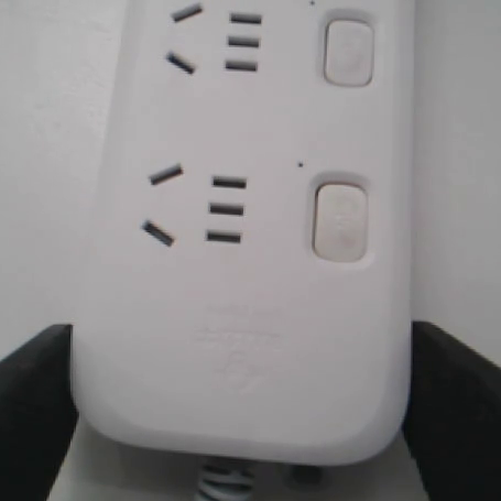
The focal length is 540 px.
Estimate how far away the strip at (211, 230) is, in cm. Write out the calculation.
Physical size ~ 6.8 cm
Edges: (97, 229), (410, 233)
Size in pixels = sqrt((410 - 97)**2 + (233 - 229)**2) = 313 px
Distance from the camera = focal length * physical size / size in pixels = 540 * 6.8 / 313 = 11.7 cm
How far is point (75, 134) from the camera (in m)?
0.154
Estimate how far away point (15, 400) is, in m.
0.088
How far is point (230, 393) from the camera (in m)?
0.107
